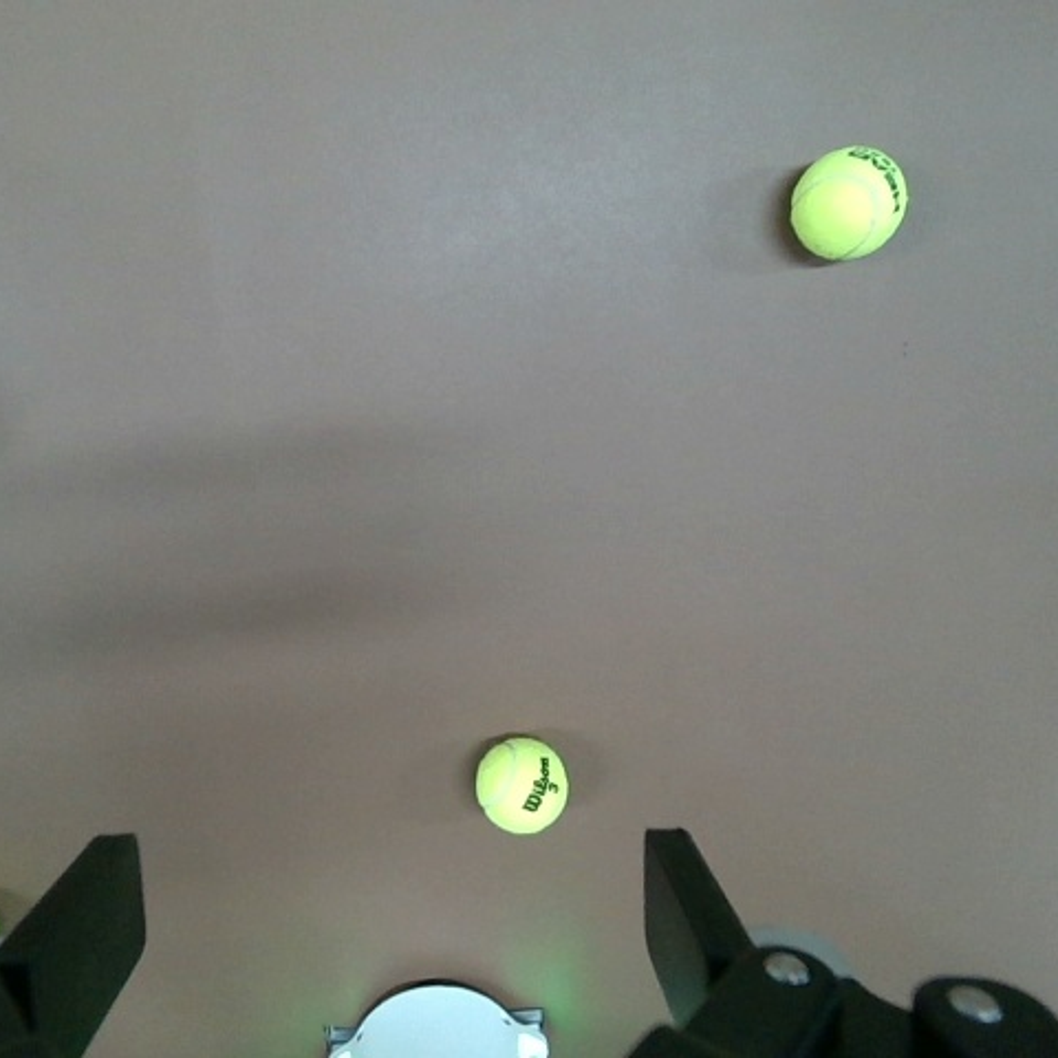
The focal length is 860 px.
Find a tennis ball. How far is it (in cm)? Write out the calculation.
Position in the image: (849, 197)
Endpoints: (849, 148), (849, 258)
Span in the image = 258 - 148 = 110 px
Real span: about 6.4 cm
Distance from the camera = focal length * real span / span in the image = 860 * 6.4 / 110 = 50.0 cm
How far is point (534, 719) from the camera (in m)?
0.65
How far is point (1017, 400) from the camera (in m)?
0.60
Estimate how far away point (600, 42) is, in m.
0.53
